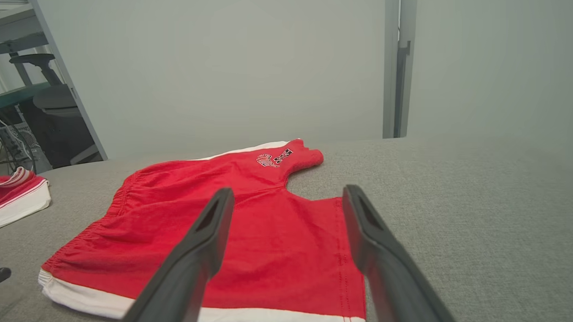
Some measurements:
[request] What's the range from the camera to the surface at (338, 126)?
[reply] 800 mm.
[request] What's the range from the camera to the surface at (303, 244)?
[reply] 270 mm.
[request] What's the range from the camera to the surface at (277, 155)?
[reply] 448 mm.
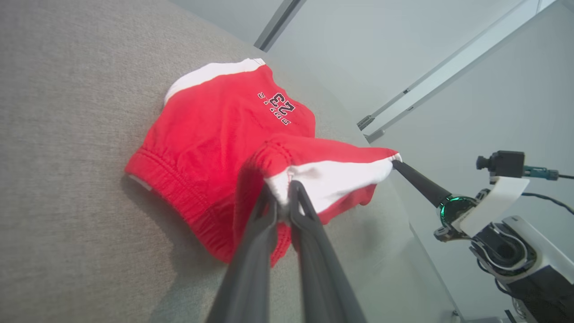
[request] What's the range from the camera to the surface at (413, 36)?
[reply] 992 mm.
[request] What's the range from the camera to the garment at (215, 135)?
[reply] 200 mm.
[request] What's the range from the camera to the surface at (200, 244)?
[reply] 166 mm.
